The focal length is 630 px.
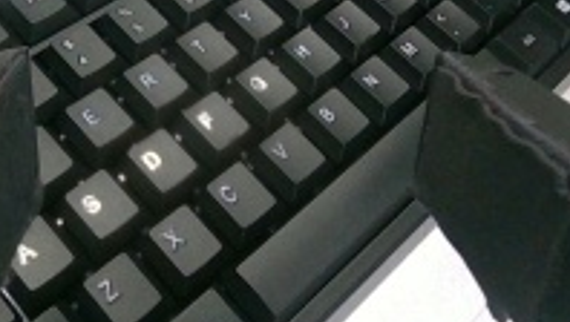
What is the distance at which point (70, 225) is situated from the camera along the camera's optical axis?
14.1 centimetres

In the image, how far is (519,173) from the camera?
9.0cm

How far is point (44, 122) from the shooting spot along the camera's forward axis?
0.498 ft

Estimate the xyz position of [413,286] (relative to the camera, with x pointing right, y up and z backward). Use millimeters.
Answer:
(34, -34, -177)

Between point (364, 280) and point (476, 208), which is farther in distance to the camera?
point (364, 280)

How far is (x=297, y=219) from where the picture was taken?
0.157m

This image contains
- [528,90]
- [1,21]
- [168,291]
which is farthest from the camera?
[1,21]

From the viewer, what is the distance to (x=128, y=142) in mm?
155

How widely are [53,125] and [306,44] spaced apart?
0.246 ft

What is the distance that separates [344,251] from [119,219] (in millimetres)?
55

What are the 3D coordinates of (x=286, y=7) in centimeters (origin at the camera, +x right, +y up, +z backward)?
(0.0, 4.6, -18.8)

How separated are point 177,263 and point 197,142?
0.110ft

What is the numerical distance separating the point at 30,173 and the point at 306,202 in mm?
78

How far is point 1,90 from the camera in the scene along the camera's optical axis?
91 mm

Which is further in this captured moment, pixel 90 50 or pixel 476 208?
pixel 90 50

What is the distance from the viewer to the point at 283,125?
17.3 cm

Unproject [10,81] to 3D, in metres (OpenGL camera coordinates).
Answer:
(-0.044, 0.013, -0.094)

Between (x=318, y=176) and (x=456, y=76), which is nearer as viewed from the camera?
(x=456, y=76)

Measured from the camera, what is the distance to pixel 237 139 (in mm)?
161

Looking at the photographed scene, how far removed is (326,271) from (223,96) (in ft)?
0.178

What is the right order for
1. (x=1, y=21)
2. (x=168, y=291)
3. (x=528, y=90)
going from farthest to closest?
(x=1, y=21) → (x=168, y=291) → (x=528, y=90)

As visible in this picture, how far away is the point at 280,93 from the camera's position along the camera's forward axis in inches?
6.72

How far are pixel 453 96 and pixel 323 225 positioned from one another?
0.062 m
